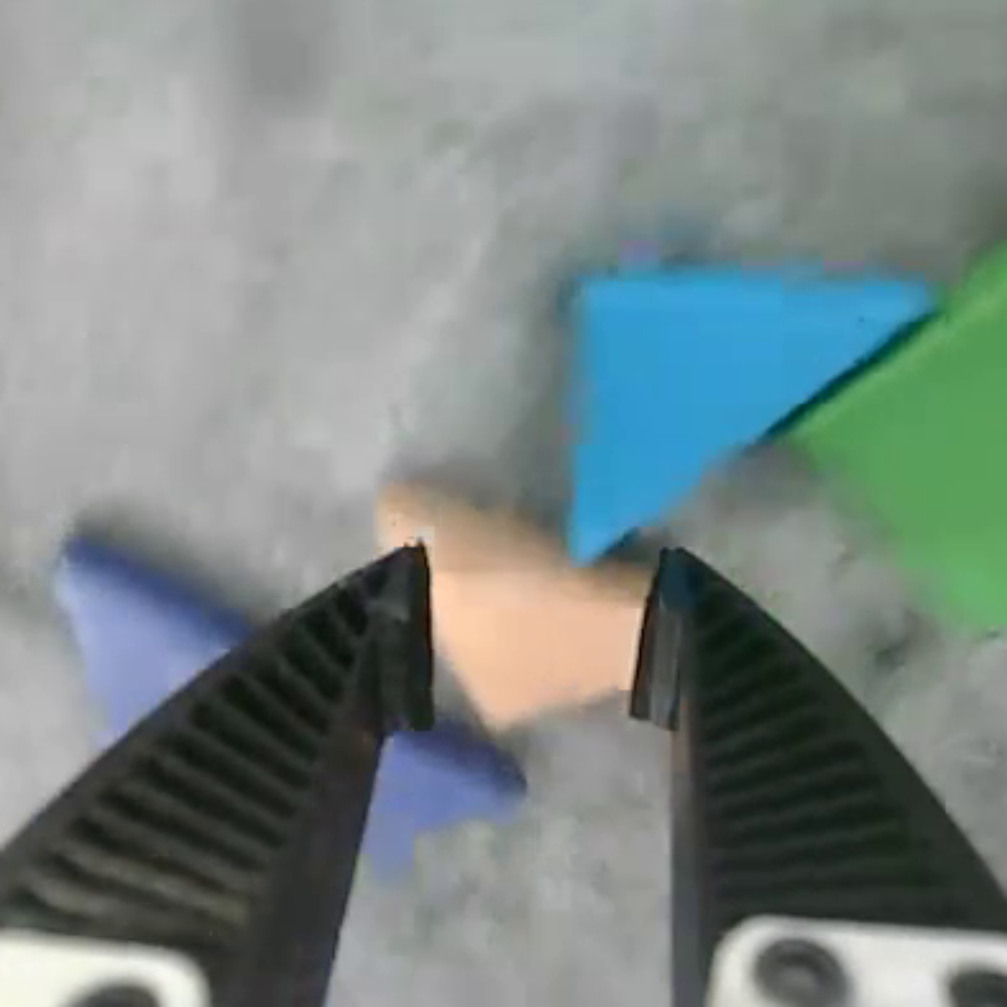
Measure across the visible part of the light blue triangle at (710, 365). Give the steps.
Real span ≈ 2.1 cm
Opposite edges: (634, 265), (761, 432)
Apparent span = sqrt((761 - 634)^2 + (432 - 265)^2) = 210 px
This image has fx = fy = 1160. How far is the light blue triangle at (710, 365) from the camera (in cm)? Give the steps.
Depth = focal length * real span / apparent span = 1160 * 2.1 / 210 = 11.6 cm
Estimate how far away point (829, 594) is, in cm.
13.9
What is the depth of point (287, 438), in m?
0.133
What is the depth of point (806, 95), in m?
0.116
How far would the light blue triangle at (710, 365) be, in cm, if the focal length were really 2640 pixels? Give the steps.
Depth = focal length * real span / apparent span = 2640 * 2.1 / 210 = 26.4 cm
